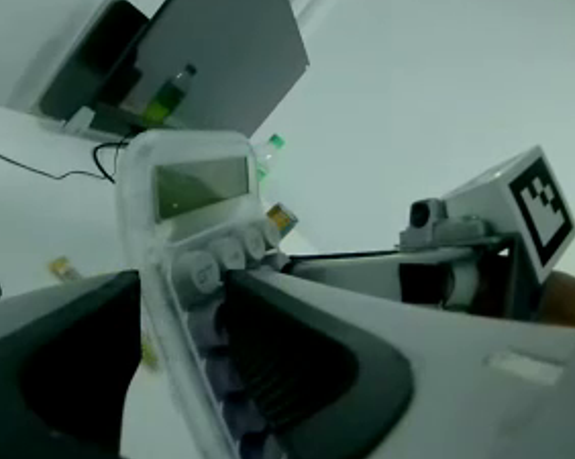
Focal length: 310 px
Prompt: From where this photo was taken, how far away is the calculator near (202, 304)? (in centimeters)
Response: 13.1 centimetres

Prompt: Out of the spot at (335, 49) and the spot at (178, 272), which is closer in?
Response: the spot at (178, 272)

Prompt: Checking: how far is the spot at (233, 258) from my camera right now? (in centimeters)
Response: 14.1 centimetres

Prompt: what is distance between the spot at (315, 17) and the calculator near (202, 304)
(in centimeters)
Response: 125.2 centimetres

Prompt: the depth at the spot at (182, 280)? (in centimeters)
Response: 12.6 centimetres

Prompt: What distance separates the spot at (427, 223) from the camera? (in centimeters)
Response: 24.2 centimetres

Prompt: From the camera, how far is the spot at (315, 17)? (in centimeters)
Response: 103.9 centimetres

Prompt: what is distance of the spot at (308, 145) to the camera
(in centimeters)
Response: 123.1 centimetres

